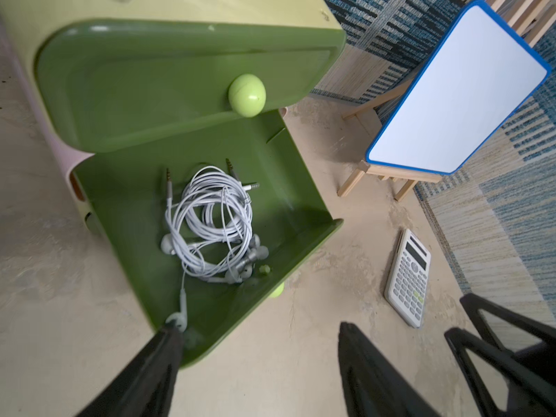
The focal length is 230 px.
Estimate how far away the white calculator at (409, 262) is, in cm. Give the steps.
Actual size ≈ 17.2 cm
Endpoints: (402, 318), (413, 232)
Apparent size = √((413 - 402)² + (318 - 232)²) = 87 px
Depth = focal length · actual size / apparent size = 230 · 17.2 / 87 = 45.5 cm
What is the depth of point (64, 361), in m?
0.199
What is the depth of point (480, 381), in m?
0.188
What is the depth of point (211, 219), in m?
0.220
